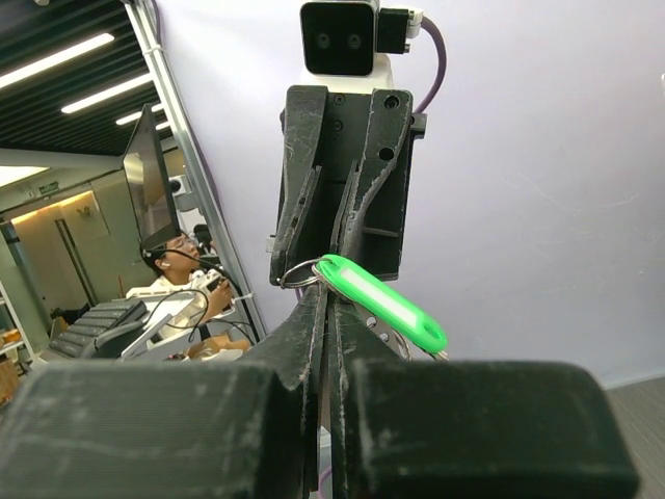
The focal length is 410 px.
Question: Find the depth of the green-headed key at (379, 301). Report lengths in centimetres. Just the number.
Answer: 12.7

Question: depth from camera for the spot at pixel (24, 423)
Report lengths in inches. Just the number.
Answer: 1.2

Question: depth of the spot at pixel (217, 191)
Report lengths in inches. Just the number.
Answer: 30.1

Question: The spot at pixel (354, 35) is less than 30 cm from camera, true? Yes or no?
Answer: yes

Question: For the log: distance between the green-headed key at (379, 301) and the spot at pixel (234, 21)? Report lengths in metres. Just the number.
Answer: 0.725

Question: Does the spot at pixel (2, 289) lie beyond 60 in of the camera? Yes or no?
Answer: yes

